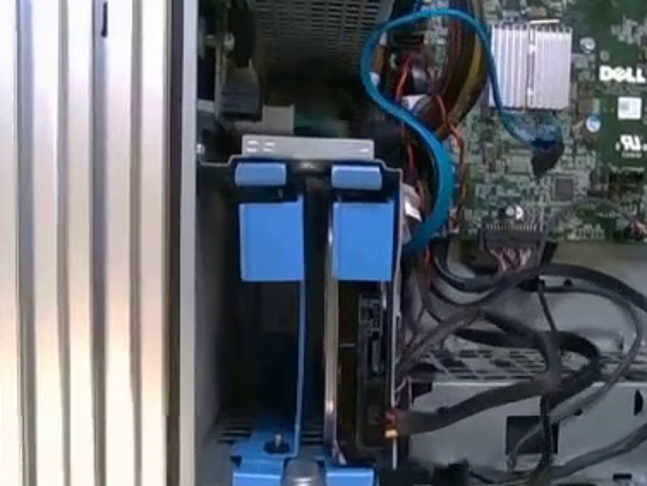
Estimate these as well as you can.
distance from camera to the surface at (100, 423) (inches)? Number only. -> 14.9
Give me the depth of the surface at (108, 418). (in inches) Number only. -> 14.9
How far does the camera sit from the surface at (508, 426) (inches)? Number only. -> 11.5
Range to the surface at (376, 244) (inches)? Number only. -> 9.1
If I drew a straight line from the surface at (108, 418) to the surface at (100, 423), how long would it be (inches)? Number only. -> 0.2
Depth of the surface at (584, 421) from the viewer (inches)? Number only. -> 11.5
